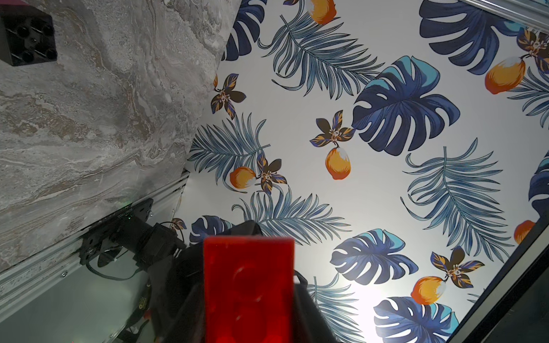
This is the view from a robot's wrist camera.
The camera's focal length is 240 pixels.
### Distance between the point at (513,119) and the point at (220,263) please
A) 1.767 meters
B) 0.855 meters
B

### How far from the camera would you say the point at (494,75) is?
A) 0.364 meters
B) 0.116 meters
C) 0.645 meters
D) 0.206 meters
C

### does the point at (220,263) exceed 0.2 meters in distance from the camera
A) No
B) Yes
A

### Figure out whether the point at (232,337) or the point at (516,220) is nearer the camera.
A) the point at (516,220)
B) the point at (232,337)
B

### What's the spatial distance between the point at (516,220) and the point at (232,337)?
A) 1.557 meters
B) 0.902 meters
B

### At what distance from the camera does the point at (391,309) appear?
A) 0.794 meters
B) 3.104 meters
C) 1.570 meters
A

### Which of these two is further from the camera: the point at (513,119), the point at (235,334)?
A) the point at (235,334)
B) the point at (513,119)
B

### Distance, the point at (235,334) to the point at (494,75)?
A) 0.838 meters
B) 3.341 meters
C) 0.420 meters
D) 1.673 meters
A

